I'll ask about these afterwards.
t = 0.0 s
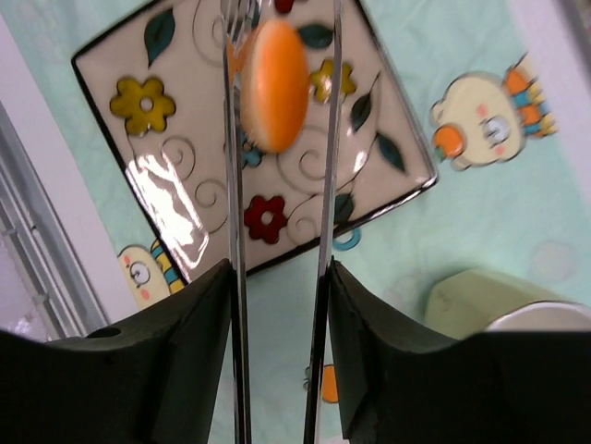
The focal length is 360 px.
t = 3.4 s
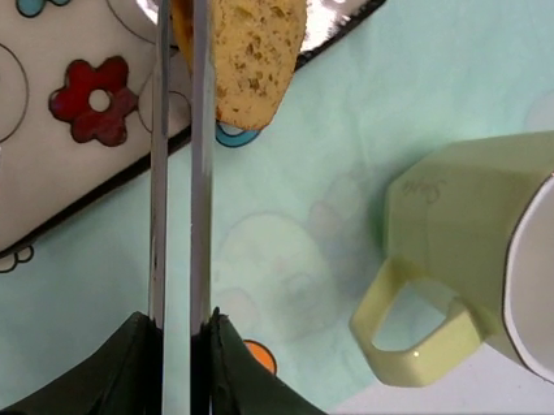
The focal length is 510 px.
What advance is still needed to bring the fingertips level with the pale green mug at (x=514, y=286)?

0.9 cm

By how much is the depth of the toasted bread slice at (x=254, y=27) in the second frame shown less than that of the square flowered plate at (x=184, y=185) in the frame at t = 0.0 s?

9.9 cm

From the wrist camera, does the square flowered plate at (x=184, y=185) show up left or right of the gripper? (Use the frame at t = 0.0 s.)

left

